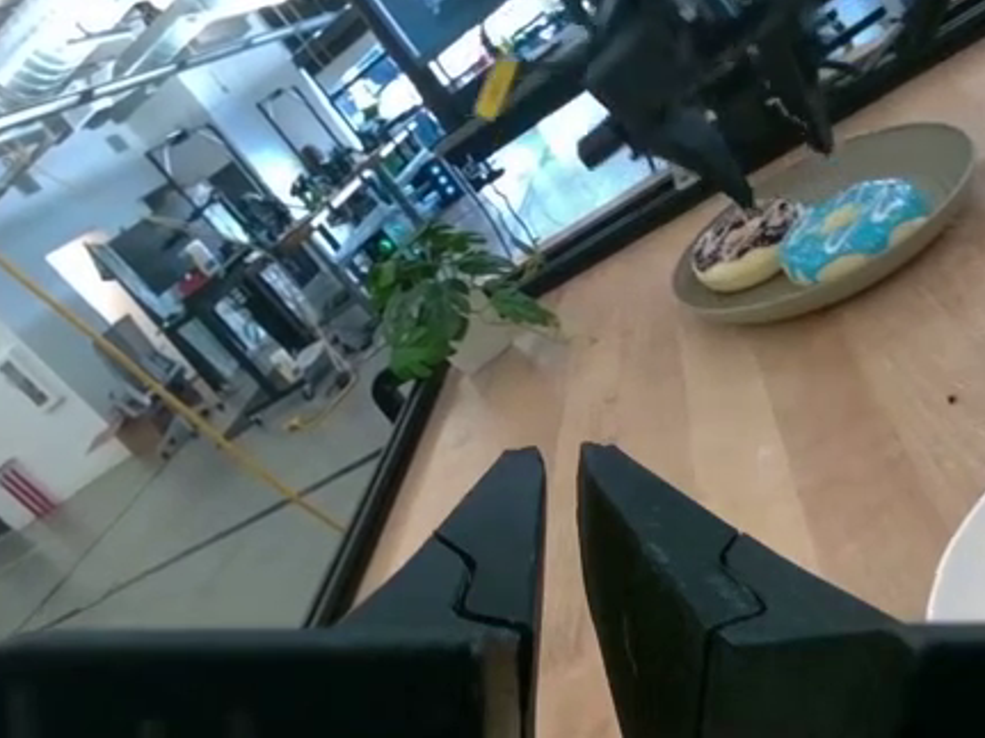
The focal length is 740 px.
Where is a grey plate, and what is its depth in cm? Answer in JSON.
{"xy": [922, 154], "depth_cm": 45.5}
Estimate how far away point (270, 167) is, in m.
4.28
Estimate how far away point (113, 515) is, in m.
3.92
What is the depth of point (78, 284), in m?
4.05
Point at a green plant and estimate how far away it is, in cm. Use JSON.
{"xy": [428, 277], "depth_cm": 64.7}
